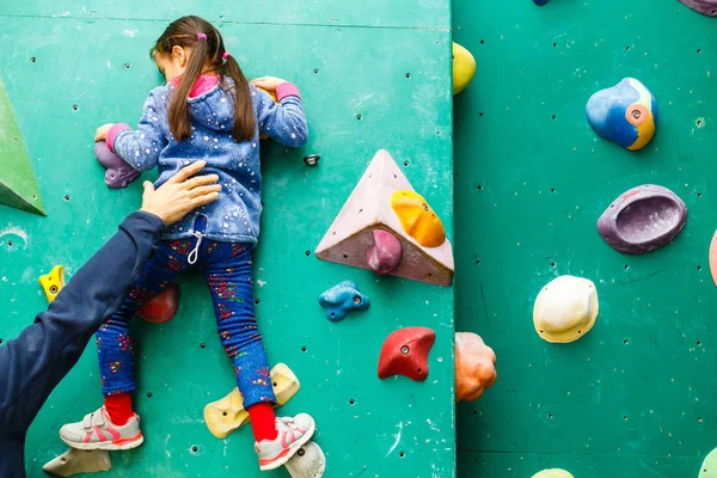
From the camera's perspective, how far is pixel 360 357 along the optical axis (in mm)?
2625

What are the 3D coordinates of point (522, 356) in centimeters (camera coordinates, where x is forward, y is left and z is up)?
(304, -55, -39)

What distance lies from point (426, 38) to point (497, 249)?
29.8 inches

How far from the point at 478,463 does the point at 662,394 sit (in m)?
0.66

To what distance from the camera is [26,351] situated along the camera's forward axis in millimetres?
2033

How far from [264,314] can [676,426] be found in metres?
1.45

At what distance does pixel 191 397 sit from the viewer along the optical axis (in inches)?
103

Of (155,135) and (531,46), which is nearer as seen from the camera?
(155,135)

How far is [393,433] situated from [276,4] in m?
1.36

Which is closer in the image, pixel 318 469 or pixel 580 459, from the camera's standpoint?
pixel 318 469

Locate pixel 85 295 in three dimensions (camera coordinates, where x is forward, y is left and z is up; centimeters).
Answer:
(207, 62, -13)

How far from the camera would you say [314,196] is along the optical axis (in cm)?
272

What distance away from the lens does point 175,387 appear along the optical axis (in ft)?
8.55

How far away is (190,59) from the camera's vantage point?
2461mm

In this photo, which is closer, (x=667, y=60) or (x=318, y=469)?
(x=318, y=469)

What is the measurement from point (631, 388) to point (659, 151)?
2.66ft

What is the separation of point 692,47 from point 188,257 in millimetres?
1897

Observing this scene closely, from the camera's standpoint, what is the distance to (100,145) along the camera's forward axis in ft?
8.84

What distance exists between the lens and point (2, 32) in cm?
280

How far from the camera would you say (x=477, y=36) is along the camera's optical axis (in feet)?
10.4

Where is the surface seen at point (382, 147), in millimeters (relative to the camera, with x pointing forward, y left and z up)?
(2754, -74, 277)
